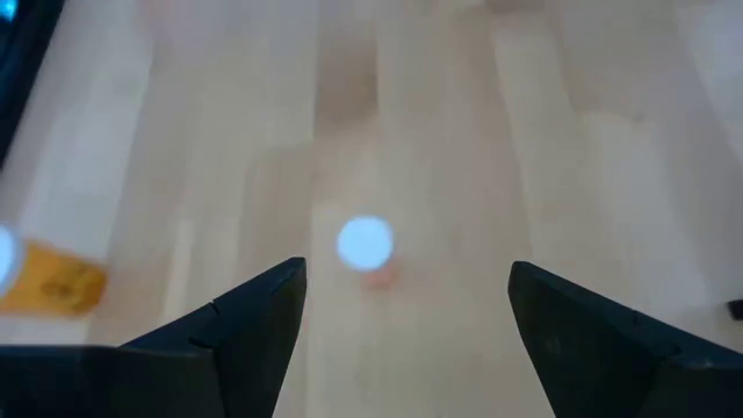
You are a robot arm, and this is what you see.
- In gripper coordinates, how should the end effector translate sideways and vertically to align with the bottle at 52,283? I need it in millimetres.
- left 192 mm; down 54 mm
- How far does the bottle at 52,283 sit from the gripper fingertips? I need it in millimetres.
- ~217 mm
